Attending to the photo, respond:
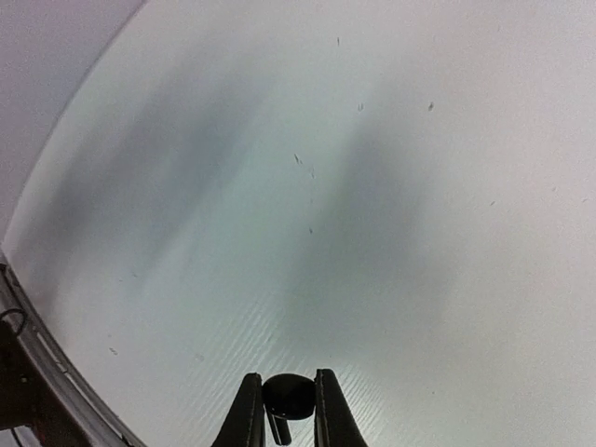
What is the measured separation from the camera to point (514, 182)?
182 mm

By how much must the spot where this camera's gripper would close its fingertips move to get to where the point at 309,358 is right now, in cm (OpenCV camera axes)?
(1.2, 3.5, 10.2)

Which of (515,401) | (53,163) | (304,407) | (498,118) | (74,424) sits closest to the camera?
(304,407)

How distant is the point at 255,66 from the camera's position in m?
0.251

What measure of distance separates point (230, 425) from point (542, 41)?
0.343m

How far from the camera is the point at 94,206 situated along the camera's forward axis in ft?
0.877

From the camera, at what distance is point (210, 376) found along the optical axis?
8.21 inches

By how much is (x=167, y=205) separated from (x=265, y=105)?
4.39 inches

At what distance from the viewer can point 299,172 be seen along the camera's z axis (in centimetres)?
22.2

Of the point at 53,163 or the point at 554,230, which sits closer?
the point at 554,230

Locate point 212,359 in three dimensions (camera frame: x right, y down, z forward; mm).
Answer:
(-56, 97, 210)

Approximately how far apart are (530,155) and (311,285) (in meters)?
0.183

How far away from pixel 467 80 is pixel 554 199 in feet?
0.362

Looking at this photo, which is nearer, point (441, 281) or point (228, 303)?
point (441, 281)

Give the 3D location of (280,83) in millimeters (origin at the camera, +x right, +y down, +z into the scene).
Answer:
(-9, -113, 241)

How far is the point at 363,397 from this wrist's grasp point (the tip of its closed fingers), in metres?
0.116

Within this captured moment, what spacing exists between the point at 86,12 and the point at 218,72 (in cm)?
22.2

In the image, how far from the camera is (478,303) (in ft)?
0.576

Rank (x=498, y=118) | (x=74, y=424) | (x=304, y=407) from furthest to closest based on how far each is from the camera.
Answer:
(x=74, y=424) > (x=498, y=118) > (x=304, y=407)

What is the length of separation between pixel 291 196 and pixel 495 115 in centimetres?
16.4

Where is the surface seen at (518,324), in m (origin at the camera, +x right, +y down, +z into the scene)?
(0.147, 0.065, 0.165)

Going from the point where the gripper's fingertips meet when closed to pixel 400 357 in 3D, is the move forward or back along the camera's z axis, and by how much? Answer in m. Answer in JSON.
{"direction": "forward", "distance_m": 0.088}

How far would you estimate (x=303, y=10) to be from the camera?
0.254 metres

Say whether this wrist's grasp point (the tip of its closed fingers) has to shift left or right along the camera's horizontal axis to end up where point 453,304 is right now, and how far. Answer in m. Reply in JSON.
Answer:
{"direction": "right", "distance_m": 0.103}

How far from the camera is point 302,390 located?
0.092 meters

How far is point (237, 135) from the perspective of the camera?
0.240m

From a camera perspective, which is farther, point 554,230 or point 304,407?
point 554,230
